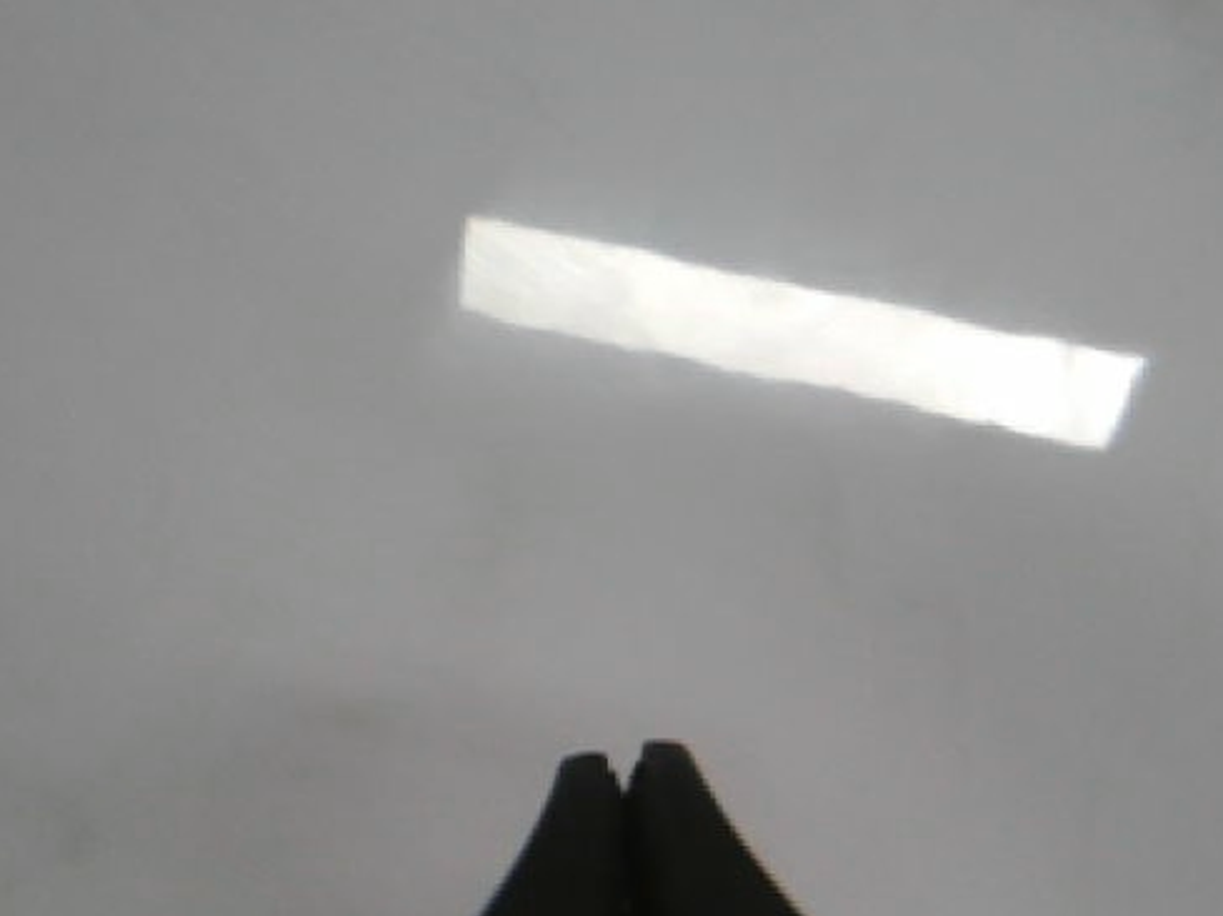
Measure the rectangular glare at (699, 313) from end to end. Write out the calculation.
True size: about 12.0 cm
Opposite edges: (459, 262), (1129, 406)
Size in the image = sqrt((1129 - 459)^2 + (406 - 262)^2) = 685 px
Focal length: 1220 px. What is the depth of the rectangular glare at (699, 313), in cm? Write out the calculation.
Depth = focal length * true size / size in the image = 1220 * 12.0 / 685 = 21.4 cm
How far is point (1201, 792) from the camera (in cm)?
19.7
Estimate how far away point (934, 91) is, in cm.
22.4
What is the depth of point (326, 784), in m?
0.192
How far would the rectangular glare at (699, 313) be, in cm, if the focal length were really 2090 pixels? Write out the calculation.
Depth = focal length * true size / size in the image = 2090 * 12.0 / 685 = 36.6 cm
